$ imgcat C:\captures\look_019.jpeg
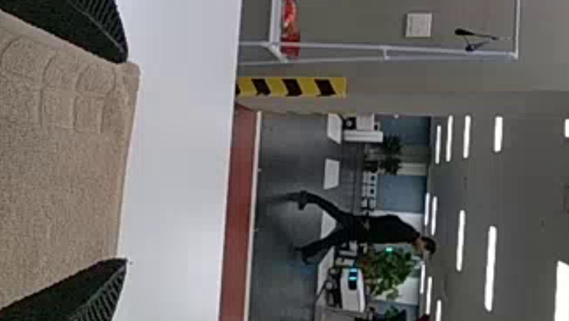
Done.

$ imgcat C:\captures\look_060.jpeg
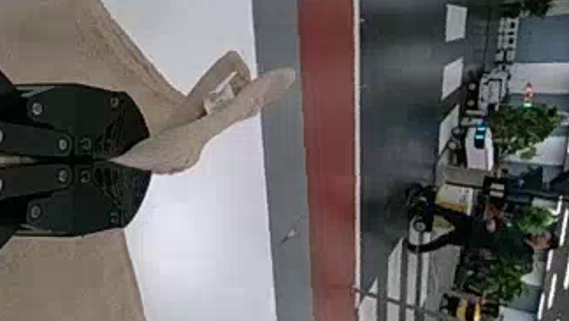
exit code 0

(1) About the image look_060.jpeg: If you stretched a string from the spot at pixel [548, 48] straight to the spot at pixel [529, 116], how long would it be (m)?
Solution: 4.80 metres or so.
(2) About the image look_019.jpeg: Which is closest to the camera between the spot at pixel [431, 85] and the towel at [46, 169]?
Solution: The towel at [46, 169], I think.
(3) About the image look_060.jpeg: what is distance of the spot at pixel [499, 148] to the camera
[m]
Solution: 7.82 metres or so.
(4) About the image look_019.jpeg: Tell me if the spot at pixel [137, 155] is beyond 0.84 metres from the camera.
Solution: No
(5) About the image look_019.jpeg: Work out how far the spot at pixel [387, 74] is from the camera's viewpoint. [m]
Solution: That's 2.04 metres.
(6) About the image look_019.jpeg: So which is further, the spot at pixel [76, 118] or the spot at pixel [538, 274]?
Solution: I think the spot at pixel [538, 274].
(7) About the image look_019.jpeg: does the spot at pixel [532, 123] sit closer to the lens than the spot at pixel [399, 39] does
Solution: No
